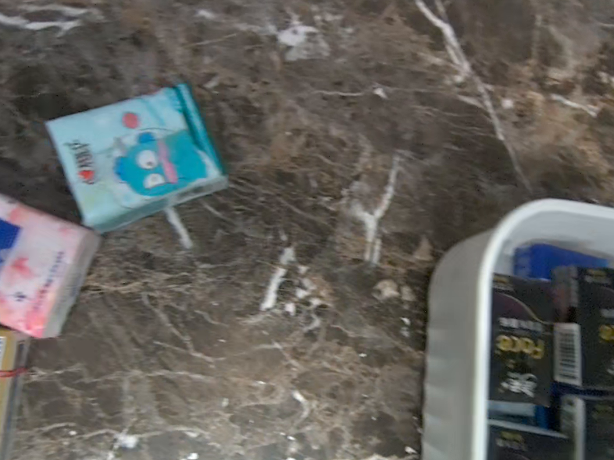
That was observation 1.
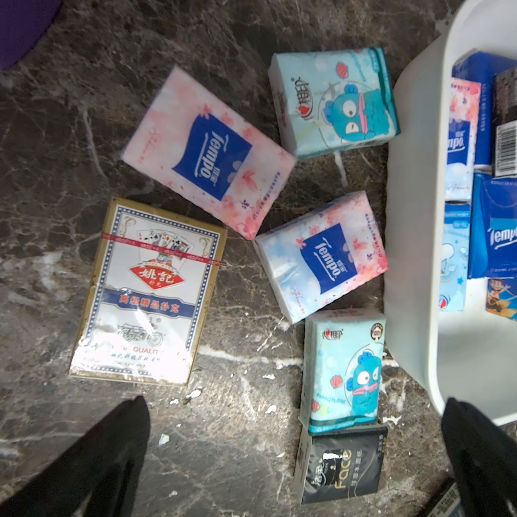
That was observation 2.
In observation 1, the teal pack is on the left.
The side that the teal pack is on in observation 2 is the right.
